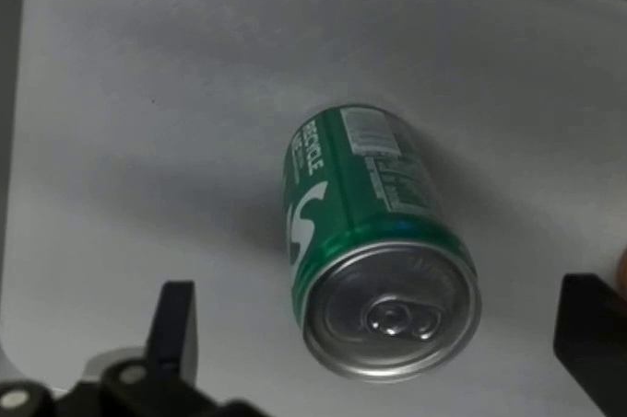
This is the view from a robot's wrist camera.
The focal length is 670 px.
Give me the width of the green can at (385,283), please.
My estimate is 4.8 cm.
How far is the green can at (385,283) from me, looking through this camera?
About 19.6 cm.
